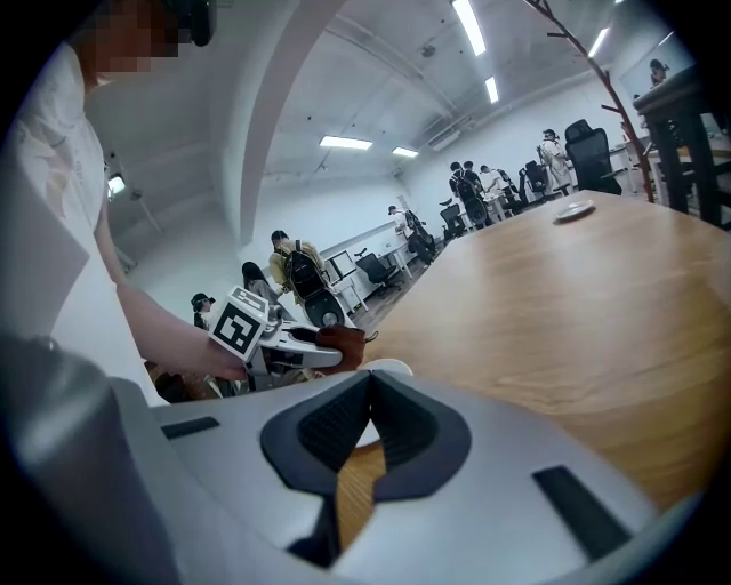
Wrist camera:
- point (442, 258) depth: 725 millimeters.
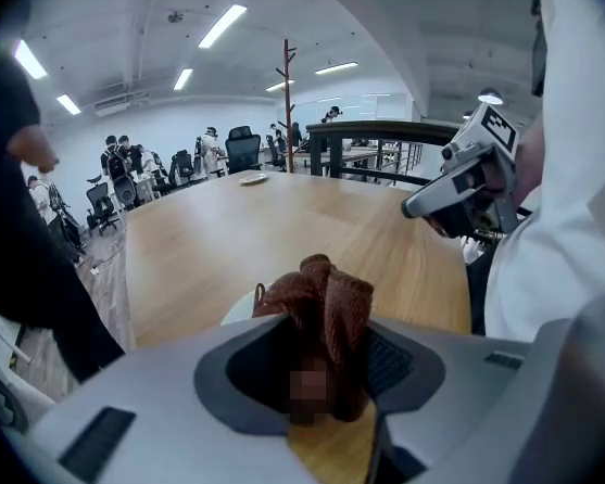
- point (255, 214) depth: 422 millimeters.
